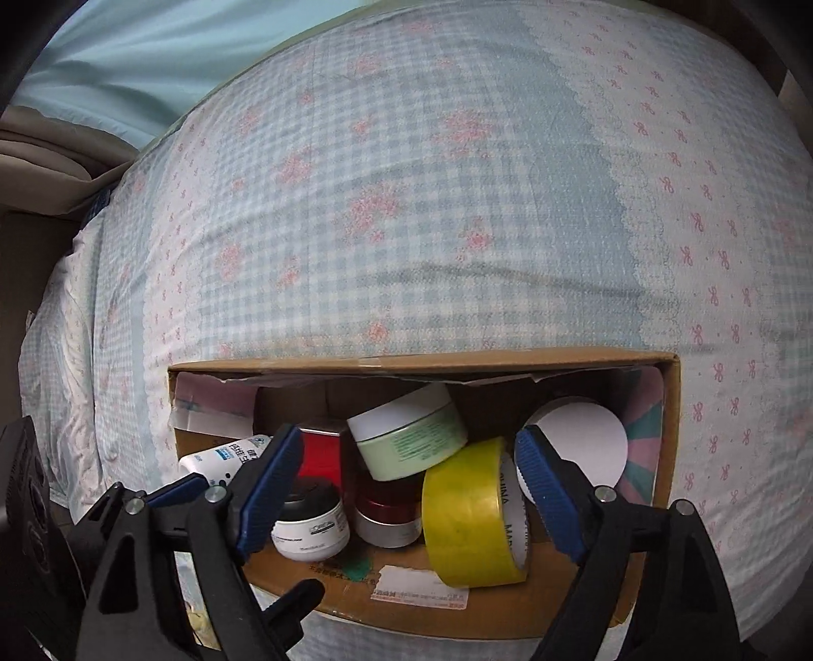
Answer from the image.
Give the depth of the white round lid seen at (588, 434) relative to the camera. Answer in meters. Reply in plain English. Approximately 0.144 metres.
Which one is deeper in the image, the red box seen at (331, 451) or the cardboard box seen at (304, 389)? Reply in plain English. It would be the cardboard box.
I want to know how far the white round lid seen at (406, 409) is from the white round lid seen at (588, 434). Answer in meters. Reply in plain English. They're about 0.104 metres apart.
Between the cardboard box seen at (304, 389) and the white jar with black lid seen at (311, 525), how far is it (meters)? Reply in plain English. Best guess: 0.121 metres.
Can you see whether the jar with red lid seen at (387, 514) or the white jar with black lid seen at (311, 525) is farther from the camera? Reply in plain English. The jar with red lid.
